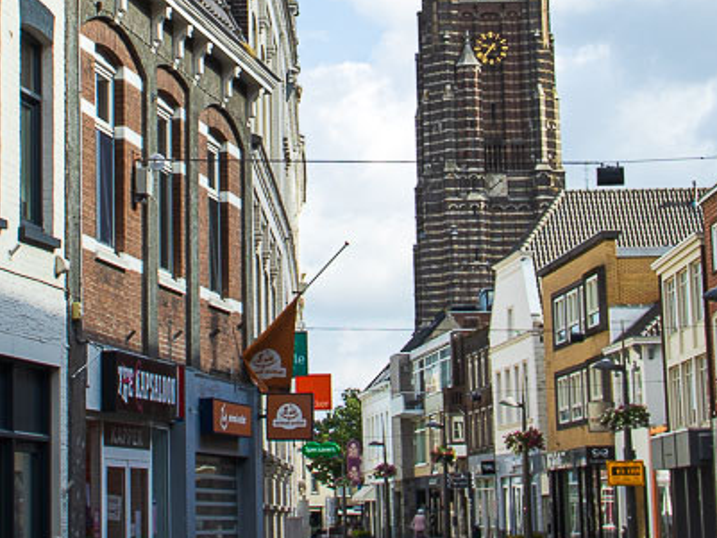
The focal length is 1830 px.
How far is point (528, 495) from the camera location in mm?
69551

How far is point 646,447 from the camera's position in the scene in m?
57.3

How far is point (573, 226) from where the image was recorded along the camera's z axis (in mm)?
77683

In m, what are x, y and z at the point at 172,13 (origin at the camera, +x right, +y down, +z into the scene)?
(-2.04, -2.82, 20.26)

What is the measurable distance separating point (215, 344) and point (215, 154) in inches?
92.3

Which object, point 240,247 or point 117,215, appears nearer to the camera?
point 117,215

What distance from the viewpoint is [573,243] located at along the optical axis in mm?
76902

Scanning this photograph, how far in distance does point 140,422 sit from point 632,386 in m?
39.3

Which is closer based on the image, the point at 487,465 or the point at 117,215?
the point at 117,215

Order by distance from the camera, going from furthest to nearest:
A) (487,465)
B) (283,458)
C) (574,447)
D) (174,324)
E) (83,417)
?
(487,465), (574,447), (283,458), (174,324), (83,417)

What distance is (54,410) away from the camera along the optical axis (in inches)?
655

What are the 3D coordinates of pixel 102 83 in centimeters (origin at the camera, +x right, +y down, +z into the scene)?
(-257, -188, 1864)

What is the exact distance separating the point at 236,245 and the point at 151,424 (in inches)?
163

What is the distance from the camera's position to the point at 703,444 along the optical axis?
48.9 metres

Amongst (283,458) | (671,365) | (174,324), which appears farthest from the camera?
(671,365)

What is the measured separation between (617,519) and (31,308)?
45.6 m

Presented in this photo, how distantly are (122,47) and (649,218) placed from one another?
61.0m

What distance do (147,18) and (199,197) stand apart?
8.25 feet

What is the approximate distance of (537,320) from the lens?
71034 millimetres

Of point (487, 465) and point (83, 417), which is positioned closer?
point (83, 417)

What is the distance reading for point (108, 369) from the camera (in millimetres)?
17687

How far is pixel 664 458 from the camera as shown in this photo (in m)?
52.5

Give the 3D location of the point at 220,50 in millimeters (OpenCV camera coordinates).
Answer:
(-1658, -2638, 22208)
